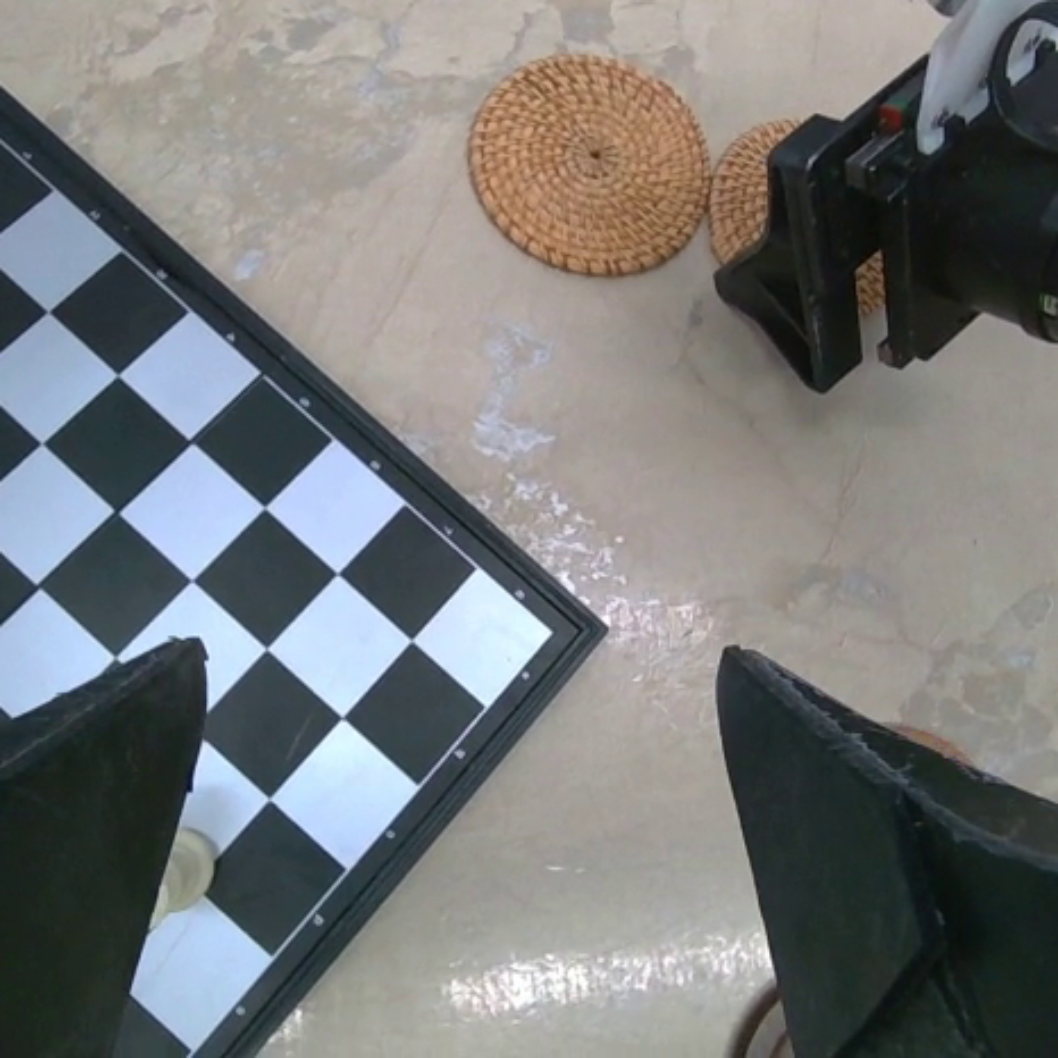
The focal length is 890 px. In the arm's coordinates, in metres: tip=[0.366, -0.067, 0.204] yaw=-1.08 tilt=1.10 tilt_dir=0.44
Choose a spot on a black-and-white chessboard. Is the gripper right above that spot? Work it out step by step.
Black-and-white chessboard: at (53, 457)
Where the gripper would land: (427, 710)
Offset right in the image ~ -0.133 m
Offset up in the image ~ 0.086 m
Image right, in the arm's axes = (cos(yaw), sin(yaw)) = (cos(-1.08), sin(-1.08)) = (0.471, -0.882)
Image up, in the arm's axes = (-sin(yaw), cos(yaw)) = (0.882, 0.471)
Move = offset right * image right + offset up * image up = -0.133 * (0.471, -0.882) + 0.086 * (0.882, 0.471) = (0.013, 0.158) m
Target = tip + move = (0.366, -0.067) + (0.013, 0.158) = (0.379, 0.091) m
Distance to move = sqrt(0.013**2 + 0.158**2) = 0.159 m
Lined up (within 0.02 m)? 0.159 >= 0.02, so no
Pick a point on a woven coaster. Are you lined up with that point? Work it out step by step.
Woven coaster: at (589, 150)
Where the gripper would land: (427, 710)
Offset right in the image ~ 0.066 m
Offset up in the image ~ 0.239 m
Image right, in the arm's axes = (cos(yaw), sin(yaw)) = (cos(-1.08), sin(-1.08)) = (0.471, -0.882)
Image up, in the arm's axes = (-sin(yaw), cos(yaw)) = (0.882, 0.471)
Move = offset right * image right + offset up * image up = 0.066 * (0.471, -0.882) + 0.239 * (0.882, 0.471) = (0.242, 0.054) m
Target = tip + move = (0.366, -0.067) + (0.242, 0.054) = (0.608, -0.013) m
Distance to move = sqrt(0.242**2 + 0.054**2) = 0.248 m
Lined up (within 0.02 m)? 0.248 >= 0.02, so no
